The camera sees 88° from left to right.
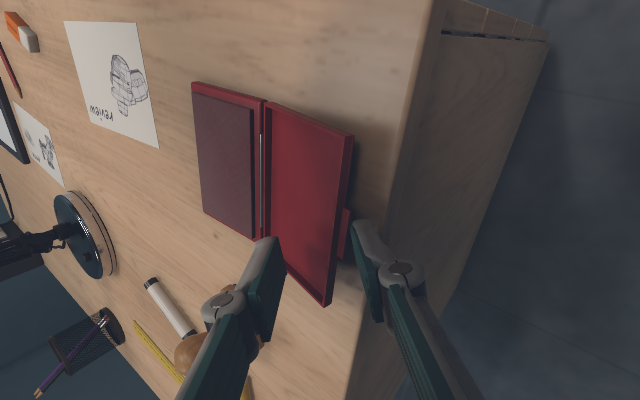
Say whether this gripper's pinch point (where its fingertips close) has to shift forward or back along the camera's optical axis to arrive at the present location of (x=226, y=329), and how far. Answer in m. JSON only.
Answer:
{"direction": "back", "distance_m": 0.059}

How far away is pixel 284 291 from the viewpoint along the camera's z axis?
0.881ft

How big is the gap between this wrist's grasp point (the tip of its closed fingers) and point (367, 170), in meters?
0.057

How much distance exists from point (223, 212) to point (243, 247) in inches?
1.53

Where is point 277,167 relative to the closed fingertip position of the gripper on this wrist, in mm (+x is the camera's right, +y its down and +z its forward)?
(-26, -54, 46)

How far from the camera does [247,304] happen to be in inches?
5.40

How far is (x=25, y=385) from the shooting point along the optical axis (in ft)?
6.514

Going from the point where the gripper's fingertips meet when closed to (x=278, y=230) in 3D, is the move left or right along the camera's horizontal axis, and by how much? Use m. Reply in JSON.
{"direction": "left", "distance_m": 0.028}

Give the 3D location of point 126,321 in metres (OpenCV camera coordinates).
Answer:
(-0.354, 0.223, 0.606)

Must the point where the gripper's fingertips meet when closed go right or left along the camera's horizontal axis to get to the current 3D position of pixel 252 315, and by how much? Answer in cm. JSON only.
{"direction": "left", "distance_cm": 2.7}

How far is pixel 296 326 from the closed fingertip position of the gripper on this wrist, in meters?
0.130

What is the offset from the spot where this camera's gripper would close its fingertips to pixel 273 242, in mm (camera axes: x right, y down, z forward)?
(-23, -10, 6)

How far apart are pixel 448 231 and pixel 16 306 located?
8.514ft

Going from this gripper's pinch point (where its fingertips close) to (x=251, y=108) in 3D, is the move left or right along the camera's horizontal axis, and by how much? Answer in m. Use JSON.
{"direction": "left", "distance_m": 0.042}

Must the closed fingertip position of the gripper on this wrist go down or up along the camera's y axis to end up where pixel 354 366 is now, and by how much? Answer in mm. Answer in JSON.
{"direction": "down", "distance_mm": 96}

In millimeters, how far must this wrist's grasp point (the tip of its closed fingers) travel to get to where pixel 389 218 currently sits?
53

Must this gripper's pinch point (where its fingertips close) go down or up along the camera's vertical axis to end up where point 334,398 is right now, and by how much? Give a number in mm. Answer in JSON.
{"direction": "down", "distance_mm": 134}

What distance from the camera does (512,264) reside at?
895 millimetres

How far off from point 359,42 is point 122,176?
344mm

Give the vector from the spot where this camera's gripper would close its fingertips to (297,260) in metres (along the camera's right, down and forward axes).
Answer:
(-0.014, 0.009, 0.056)
